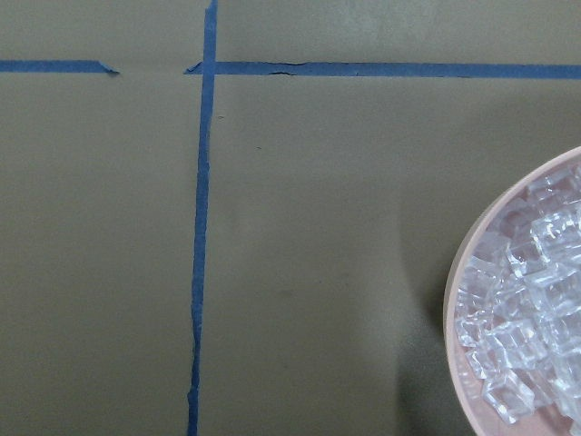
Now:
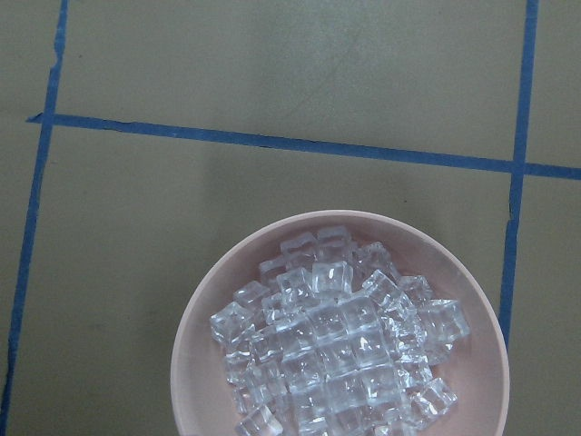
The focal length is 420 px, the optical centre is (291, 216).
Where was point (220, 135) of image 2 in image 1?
[409, 68]
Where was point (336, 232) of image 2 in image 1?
out of view
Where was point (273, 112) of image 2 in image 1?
[472, 34]
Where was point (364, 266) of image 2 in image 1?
out of view
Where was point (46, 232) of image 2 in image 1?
[220, 194]
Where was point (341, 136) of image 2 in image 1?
[558, 56]
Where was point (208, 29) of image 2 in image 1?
out of view
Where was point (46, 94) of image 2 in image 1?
[204, 39]
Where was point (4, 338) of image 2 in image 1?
[187, 311]
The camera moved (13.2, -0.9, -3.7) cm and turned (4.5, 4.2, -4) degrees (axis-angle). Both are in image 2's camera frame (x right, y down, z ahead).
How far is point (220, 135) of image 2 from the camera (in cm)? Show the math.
Same point in image 1: (409, 68)
Lens distortion: small
Without the rotation = (409, 68) rotated by (-4.5, -4.2, 4) degrees = (383, 114)
Shift in x = 383 - 220 = 163 px
Pixels from centre = 383 - 291 = 92 px
Depth = (focal length * move right - pixels from centre * move ahead) / shift = (420 * 13.2 - 92 * (-3.7)) / 163 = (5544 - (-340.4)) / 163 = 5884.4 / 163 = 36.1 cm
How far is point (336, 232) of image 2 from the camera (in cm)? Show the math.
Same point in image 1: out of view, so can't triangulate
Depth ~ 28.8 cm
